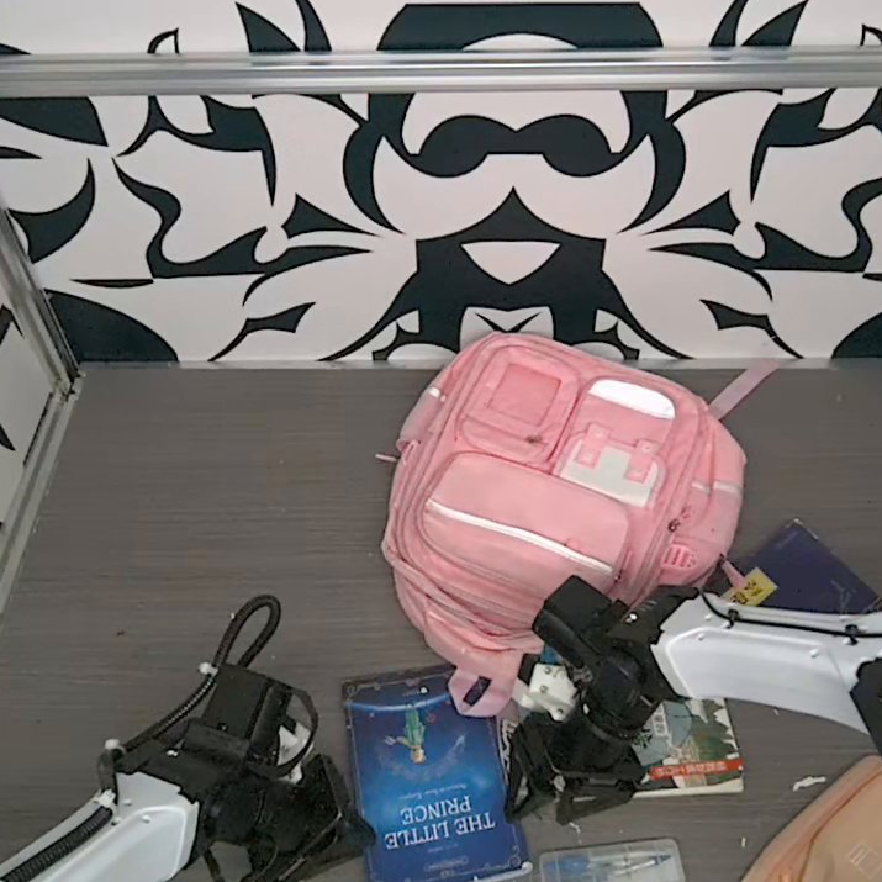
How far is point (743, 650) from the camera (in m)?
0.606
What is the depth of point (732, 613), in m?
0.631
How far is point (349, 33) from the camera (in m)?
0.949
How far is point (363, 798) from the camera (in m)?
0.871
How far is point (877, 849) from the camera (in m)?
0.834
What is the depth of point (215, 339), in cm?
126.1
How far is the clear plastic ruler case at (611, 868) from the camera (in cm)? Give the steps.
Edge pixels: (539, 878), (683, 858)
True size: about 13.1 cm
Apparent size = sqrt((683 - 539)^2 + (878 - 858)^2) = 145 px
Focal length: about 930 px
Depth = focal length * true size / apparent size = 930 * 13.1 / 145 = 84.0 cm
